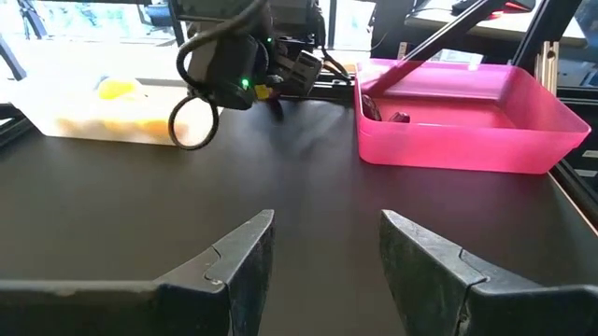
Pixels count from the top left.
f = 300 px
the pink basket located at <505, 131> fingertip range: 30.7 cm
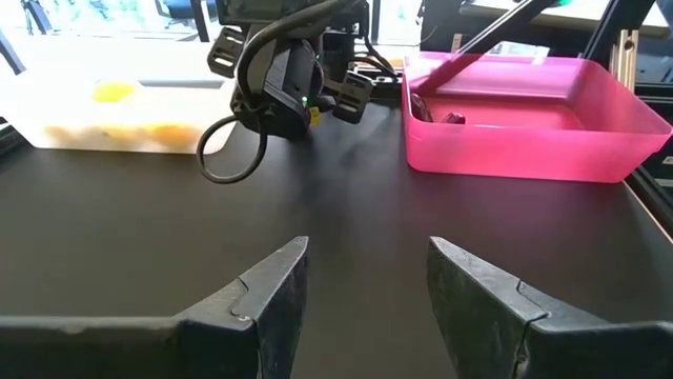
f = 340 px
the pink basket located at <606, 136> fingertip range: 32.7 cm
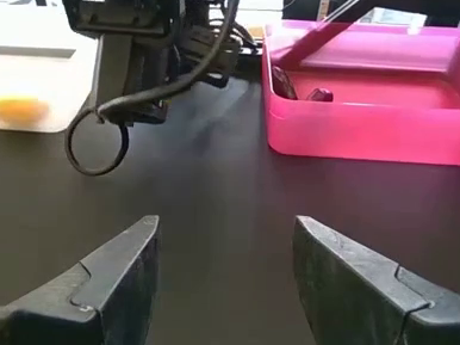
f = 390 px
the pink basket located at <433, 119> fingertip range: 30.2 cm
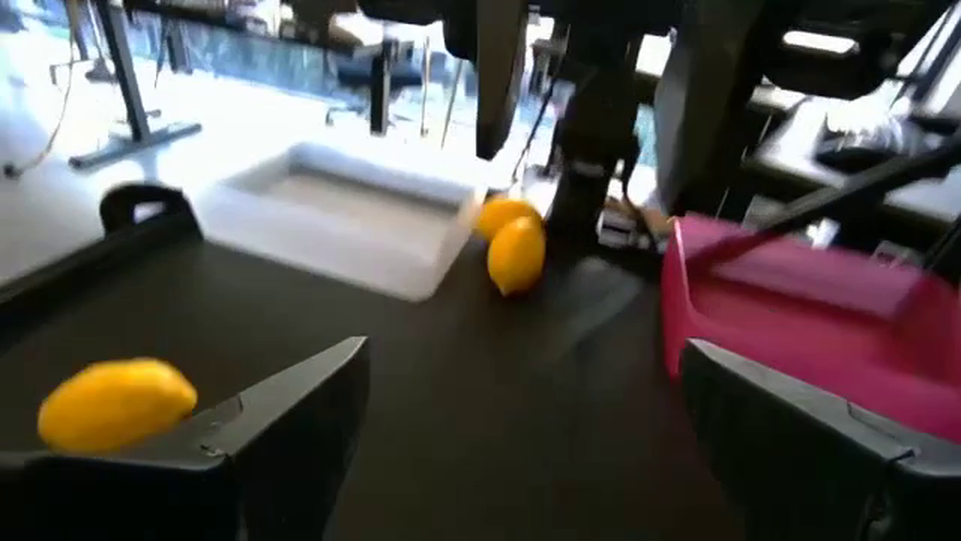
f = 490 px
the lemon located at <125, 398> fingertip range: 25.4 cm
